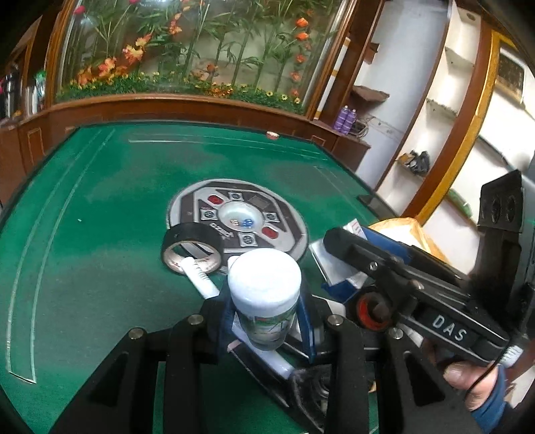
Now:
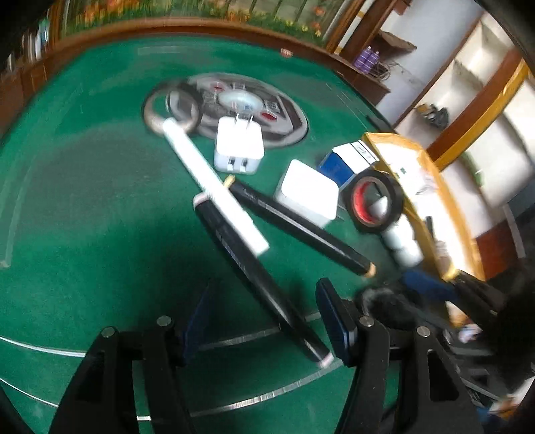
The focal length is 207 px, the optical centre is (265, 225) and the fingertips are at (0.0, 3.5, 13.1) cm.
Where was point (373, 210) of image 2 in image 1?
[376, 313]
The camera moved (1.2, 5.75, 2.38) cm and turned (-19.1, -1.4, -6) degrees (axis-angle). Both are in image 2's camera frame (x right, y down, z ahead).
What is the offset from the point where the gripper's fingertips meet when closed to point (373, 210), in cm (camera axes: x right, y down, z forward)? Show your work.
In image 1: (376, 313)
Lens distortion: too large to triangulate
Depth ≈ 19.0 cm
Right of the camera ≈ 11.1 cm
Down from the camera ≈ -1.6 cm
Offset = (right, down, depth) - fingertips = (11.1, -1.6, 19.0) - (0.0, 3.5, 13.1) = (11.1, -5.1, 5.9) cm
Would closing now pinch that exact spot? no
